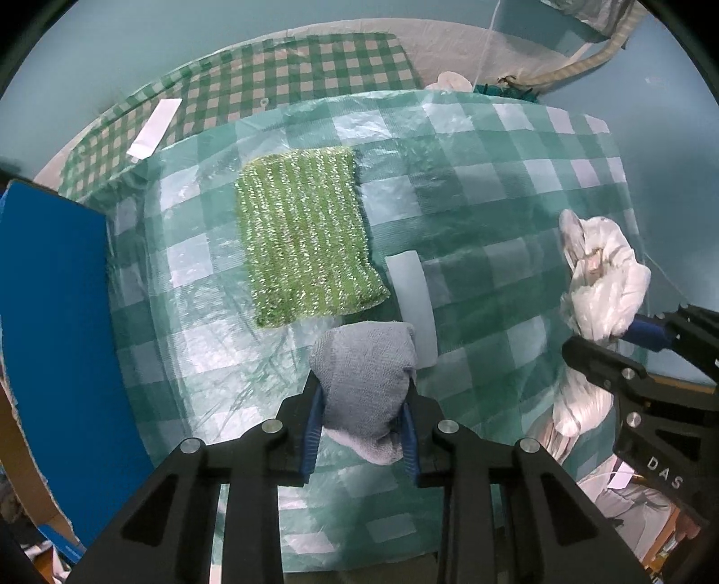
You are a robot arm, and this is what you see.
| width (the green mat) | 7.2 centimetres. |
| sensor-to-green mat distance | 14.8 centimetres. |
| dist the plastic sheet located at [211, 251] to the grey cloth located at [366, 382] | 13.2 centimetres. |
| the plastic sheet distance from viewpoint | 15.8 centimetres. |
